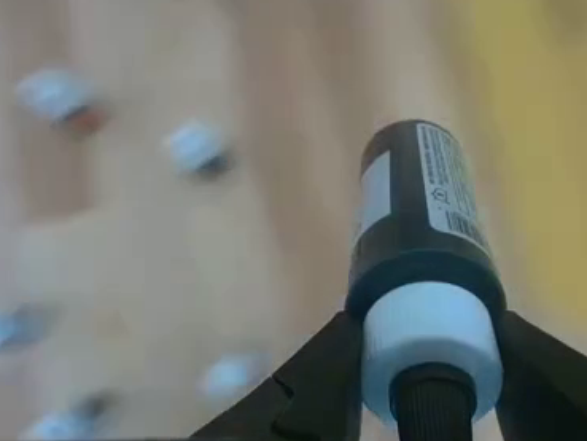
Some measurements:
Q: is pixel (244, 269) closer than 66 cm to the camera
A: yep
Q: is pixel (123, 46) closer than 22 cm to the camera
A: nope
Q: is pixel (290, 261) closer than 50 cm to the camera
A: yep
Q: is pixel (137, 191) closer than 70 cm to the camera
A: yep
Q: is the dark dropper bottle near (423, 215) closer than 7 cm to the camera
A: nope
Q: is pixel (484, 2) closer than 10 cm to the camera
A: nope
